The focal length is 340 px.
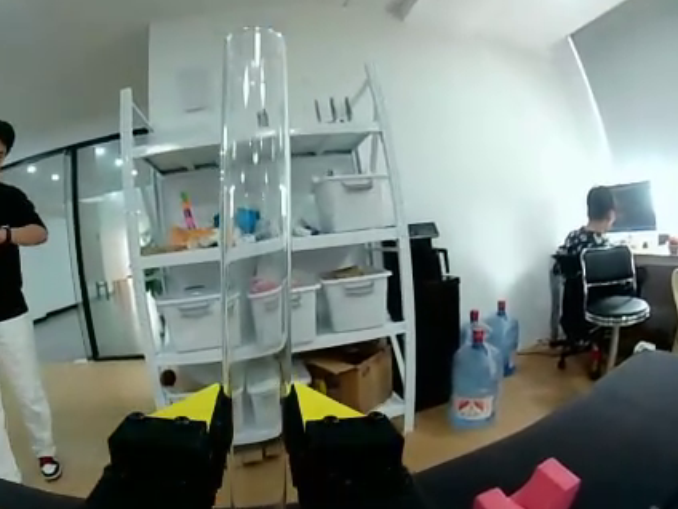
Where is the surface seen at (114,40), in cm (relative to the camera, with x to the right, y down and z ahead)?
(-151.7, -160.7, 168.4)

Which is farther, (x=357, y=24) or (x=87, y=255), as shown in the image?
(x=87, y=255)

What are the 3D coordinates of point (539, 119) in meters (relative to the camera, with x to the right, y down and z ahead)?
(1.639, -1.036, 2.171)

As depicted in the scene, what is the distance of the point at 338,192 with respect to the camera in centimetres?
139.0

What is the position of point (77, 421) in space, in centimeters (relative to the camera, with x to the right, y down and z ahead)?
(-163.0, 111.1, 149.9)

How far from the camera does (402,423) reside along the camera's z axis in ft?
5.137

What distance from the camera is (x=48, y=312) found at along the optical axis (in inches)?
103.64

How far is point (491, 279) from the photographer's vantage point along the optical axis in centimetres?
214.7

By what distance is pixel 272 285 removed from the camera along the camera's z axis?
97 millimetres

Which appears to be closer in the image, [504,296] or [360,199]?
[360,199]

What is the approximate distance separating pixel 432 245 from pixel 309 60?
4.438ft

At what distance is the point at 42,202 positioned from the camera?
102.19 inches

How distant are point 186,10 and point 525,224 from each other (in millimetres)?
2712

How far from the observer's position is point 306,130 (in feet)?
4.536

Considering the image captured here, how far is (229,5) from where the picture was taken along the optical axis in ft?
5.488

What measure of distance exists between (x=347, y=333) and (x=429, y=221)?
0.974 metres

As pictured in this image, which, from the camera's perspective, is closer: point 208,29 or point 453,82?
point 208,29

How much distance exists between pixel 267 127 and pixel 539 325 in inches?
109.73

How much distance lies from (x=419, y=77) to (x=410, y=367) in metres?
1.749

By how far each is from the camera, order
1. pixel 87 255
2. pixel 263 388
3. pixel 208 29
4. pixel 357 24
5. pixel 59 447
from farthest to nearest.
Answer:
1. pixel 87 255
2. pixel 357 24
3. pixel 208 29
4. pixel 59 447
5. pixel 263 388

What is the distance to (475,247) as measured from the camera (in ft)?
6.905

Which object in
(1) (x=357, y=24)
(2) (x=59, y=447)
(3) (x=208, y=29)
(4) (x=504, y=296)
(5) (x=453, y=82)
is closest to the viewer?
(2) (x=59, y=447)

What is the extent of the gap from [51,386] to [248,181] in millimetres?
3220
